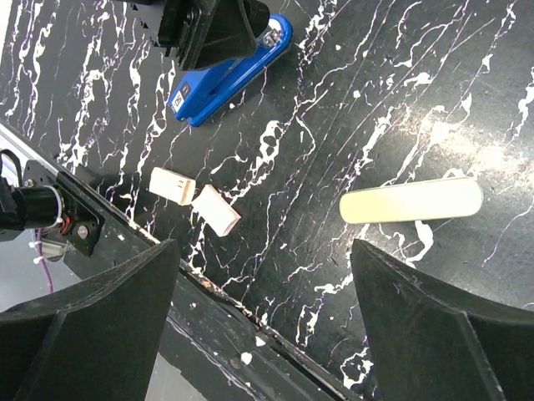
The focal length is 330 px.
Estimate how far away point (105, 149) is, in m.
0.460
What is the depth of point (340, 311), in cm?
32.4
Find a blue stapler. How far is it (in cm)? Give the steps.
Location: (203, 91)
Endpoints: (174, 115), (285, 18)
Size in the image = √((285 - 174)² + (115 - 18)²) = 147 px
Actual size ≈ 15.0 cm
Distance = focal length × actual size / size in the image = 330 × 15.0 / 147 = 33.7 cm
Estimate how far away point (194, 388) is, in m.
0.416
